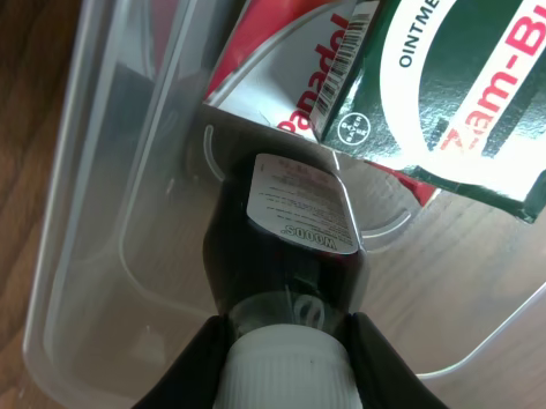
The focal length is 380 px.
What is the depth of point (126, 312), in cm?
20.6
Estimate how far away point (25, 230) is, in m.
0.18
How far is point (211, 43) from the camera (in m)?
0.14
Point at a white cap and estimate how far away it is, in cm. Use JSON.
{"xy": [289, 369], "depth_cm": 7.1}
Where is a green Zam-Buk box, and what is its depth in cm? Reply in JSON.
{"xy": [478, 80], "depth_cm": 8.2}
